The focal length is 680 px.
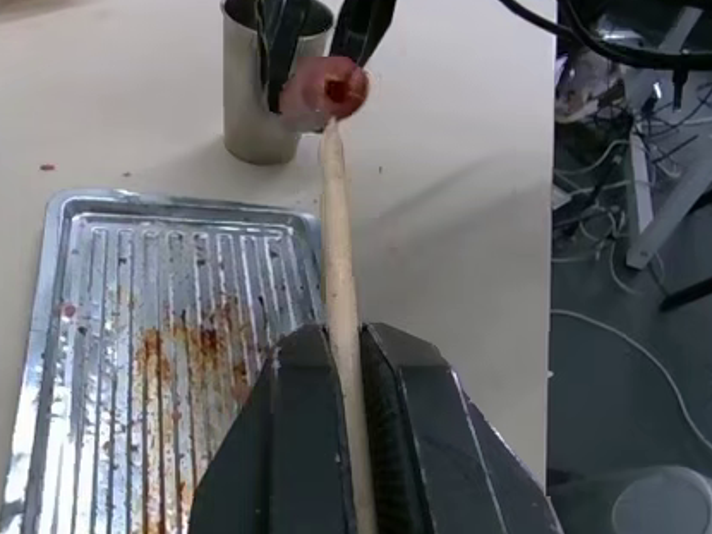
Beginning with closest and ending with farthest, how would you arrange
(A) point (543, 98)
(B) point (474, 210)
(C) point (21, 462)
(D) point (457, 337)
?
(C) point (21, 462), (D) point (457, 337), (B) point (474, 210), (A) point (543, 98)

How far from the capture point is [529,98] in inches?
20.95

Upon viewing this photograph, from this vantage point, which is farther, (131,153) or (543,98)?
(543,98)

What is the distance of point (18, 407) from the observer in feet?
0.763

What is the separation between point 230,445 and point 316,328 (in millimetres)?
25

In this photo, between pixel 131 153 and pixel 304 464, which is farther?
pixel 131 153

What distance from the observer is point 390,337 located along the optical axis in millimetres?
89

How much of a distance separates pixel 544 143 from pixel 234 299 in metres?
0.283

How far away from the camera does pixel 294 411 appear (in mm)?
71

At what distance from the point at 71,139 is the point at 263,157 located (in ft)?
0.354

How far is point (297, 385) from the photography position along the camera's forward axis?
7.5 cm

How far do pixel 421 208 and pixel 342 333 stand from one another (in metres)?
0.309

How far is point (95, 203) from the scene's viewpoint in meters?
0.317

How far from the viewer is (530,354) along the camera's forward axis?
0.335 meters

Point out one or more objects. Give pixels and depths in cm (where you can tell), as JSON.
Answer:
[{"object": "wooden skewer", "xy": [335, 260], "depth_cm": 11.1}, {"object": "cup", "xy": [258, 98]}]

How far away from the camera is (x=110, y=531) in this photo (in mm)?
211

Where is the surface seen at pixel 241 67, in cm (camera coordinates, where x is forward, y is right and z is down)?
(35.0, -6.0, -10.3)

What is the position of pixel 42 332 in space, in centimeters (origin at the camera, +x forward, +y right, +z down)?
(25.9, -12.6, 2.6)
